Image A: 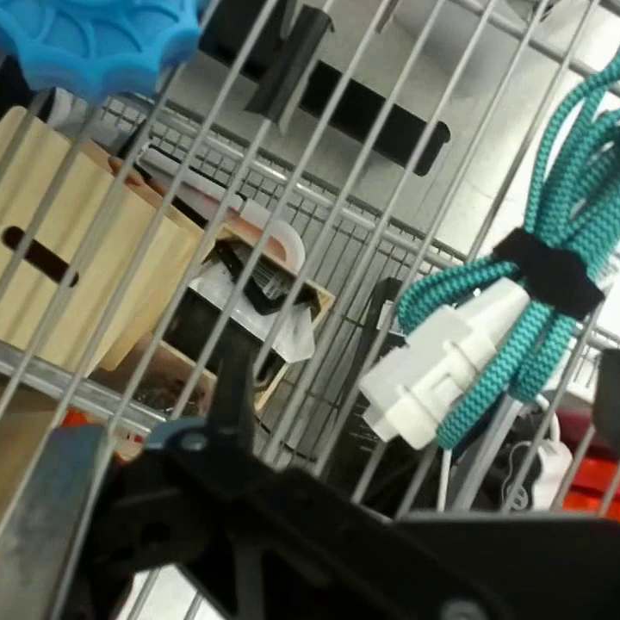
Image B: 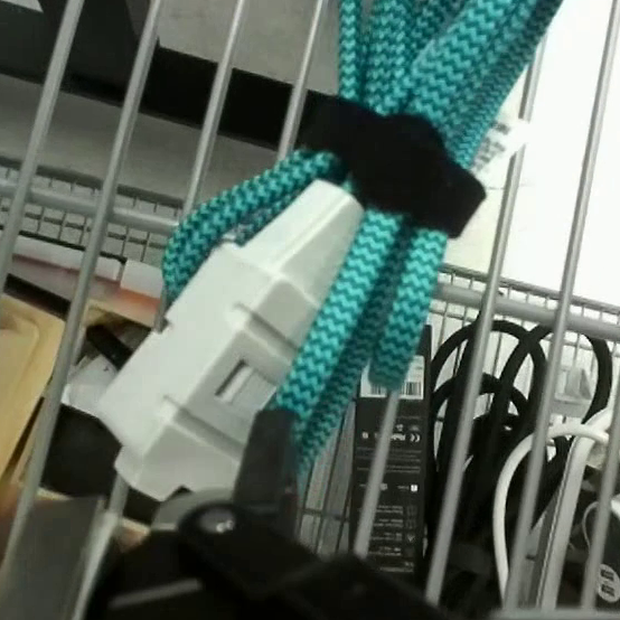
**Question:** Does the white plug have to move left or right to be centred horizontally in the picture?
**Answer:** right

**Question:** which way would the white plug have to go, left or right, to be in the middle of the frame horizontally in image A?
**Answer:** left

